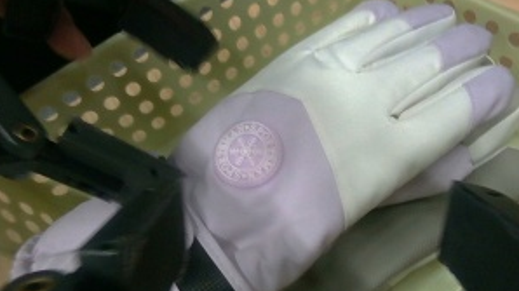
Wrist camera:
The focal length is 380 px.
the round embossed badge at (249, 145) range from camera: 16 centimetres
the round embossed badge at (249, 145)_width: 3 centimetres
